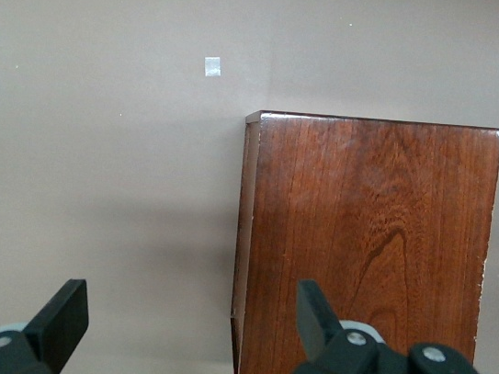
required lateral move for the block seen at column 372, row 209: right
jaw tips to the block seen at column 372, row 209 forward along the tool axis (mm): 211
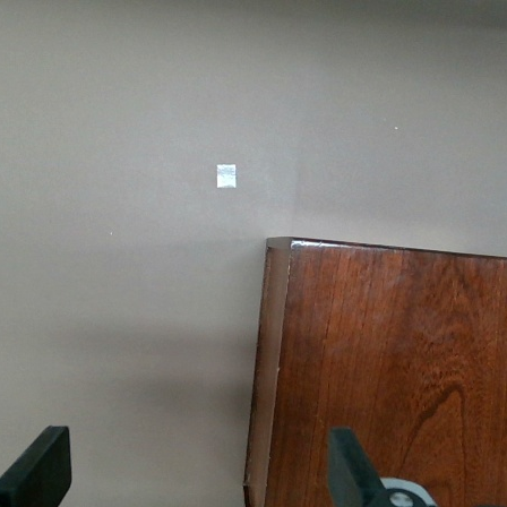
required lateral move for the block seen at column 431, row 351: right
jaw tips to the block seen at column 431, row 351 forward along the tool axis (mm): 211
